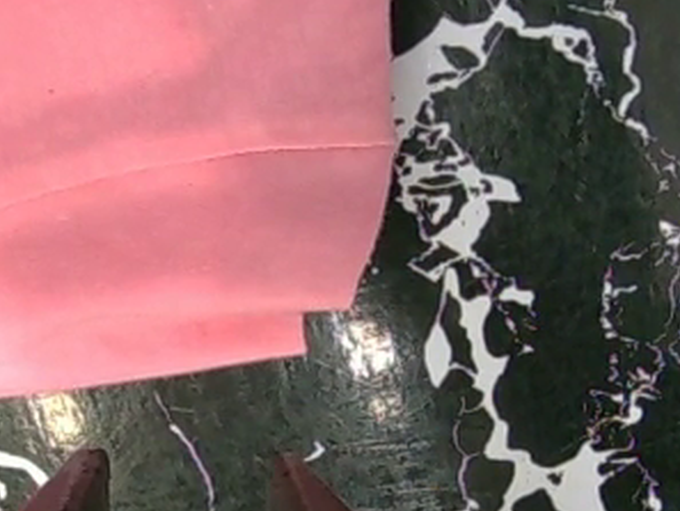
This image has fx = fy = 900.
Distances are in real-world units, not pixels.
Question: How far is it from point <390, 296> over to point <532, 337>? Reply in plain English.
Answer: A straight line from point <390, 296> to point <532, 337> would be 3.6 centimetres long.

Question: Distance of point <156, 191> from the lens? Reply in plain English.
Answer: The distance from the camera to point <156, 191> comes out to 20.4 centimetres.

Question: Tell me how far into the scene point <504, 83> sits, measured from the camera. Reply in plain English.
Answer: The range from the camera to point <504, 83> is 20.3 centimetres.

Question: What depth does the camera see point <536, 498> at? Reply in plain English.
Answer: Point <536, 498> appears at a camera distance of 23.8 centimetres.

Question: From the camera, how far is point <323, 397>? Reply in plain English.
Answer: Point <323, 397> lies at roughly 22.5 centimetres from the camera.

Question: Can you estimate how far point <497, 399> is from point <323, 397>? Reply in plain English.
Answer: As the crow flies, point <323, 397> to point <497, 399> is 4.3 centimetres.

